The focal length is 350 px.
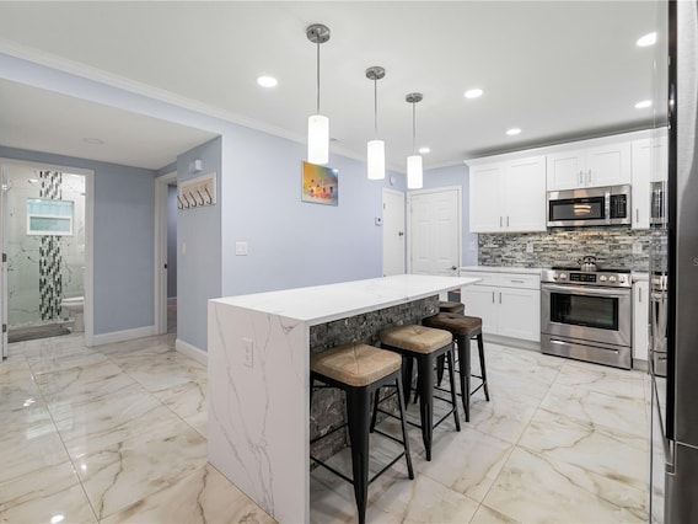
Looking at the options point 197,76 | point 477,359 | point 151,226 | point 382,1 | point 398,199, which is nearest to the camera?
point 382,1

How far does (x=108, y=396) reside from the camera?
284 centimetres

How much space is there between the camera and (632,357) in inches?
138

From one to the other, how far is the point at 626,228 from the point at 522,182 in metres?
1.21

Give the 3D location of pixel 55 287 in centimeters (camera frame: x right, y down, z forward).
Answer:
(-472, 41, 553)

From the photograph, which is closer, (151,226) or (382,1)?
(382,1)

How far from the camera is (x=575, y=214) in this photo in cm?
403

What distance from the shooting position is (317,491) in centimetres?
175

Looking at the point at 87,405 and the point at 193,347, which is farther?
the point at 193,347

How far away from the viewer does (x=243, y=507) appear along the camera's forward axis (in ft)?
5.38

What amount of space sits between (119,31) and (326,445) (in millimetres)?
2767

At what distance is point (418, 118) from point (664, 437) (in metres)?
3.31

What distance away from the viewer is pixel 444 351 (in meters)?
2.07

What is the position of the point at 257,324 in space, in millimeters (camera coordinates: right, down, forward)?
(-425, 288, 1606)

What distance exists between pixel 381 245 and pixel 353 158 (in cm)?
136

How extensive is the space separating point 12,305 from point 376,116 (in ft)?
19.5

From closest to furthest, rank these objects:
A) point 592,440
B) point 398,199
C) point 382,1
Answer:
point 382,1
point 592,440
point 398,199

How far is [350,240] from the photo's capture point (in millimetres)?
4735

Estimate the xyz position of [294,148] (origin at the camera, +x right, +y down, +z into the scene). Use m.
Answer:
(-0.63, -1.30, 3.97)

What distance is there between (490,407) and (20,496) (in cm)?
289

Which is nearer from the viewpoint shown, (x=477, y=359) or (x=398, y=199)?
(x=477, y=359)

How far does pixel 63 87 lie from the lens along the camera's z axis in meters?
2.44

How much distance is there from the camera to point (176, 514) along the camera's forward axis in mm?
1592
